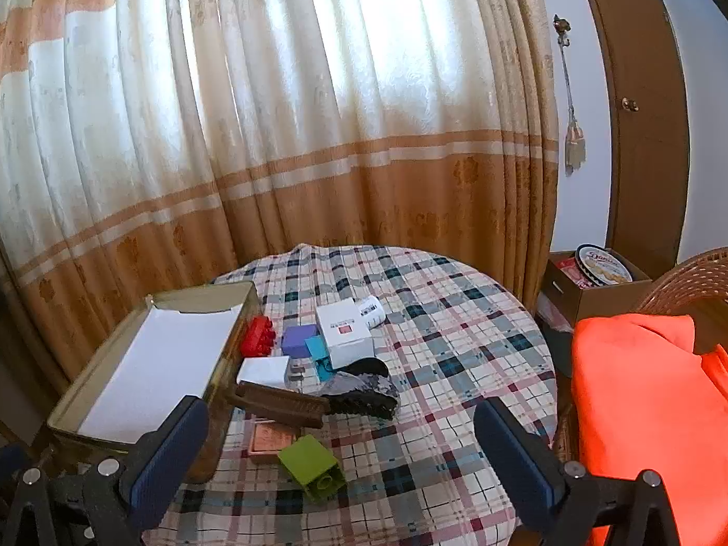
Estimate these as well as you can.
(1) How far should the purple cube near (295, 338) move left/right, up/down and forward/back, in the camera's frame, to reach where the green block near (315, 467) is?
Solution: 3.4 centimetres right / 7.5 centimetres down / 16.0 centimetres back
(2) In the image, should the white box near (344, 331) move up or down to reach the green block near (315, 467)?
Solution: Down
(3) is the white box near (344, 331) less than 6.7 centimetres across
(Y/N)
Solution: Y
